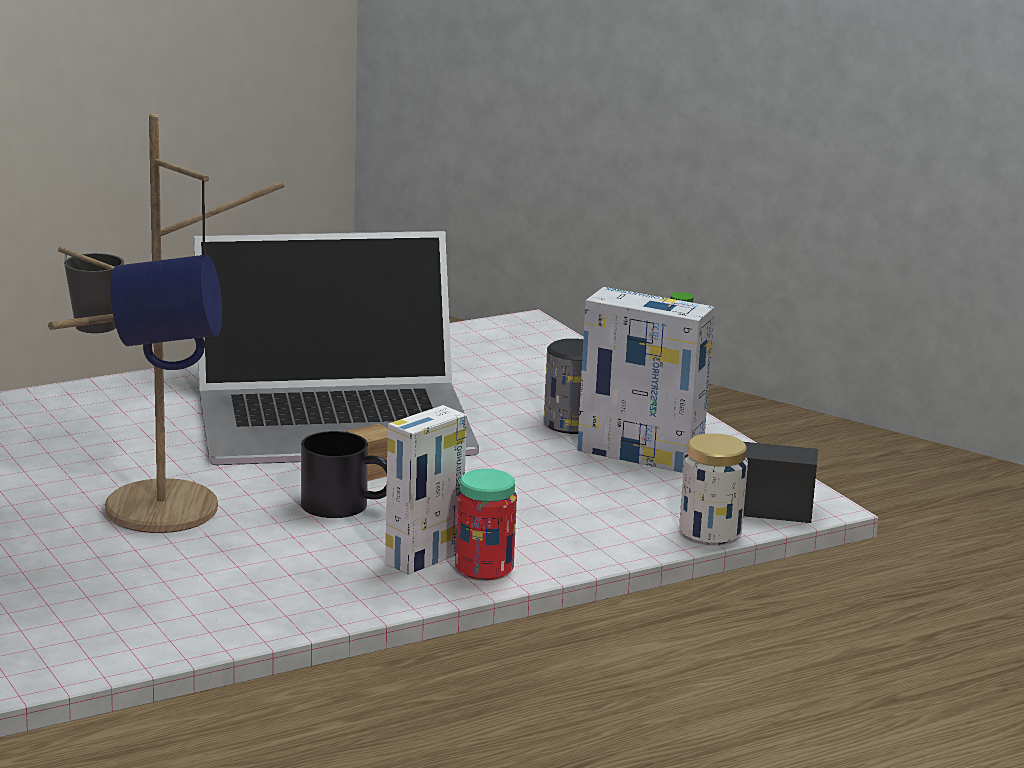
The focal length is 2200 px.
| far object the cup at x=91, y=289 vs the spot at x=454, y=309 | spot at x=454, y=309 |
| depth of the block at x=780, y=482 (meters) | 2.66 |
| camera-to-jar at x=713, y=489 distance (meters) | 2.57 |
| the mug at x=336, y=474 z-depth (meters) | 2.61 |
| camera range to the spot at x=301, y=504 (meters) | 2.66 |
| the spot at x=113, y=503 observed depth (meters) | 2.61 |
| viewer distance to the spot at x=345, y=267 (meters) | 3.02 |
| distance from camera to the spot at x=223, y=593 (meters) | 2.44 |
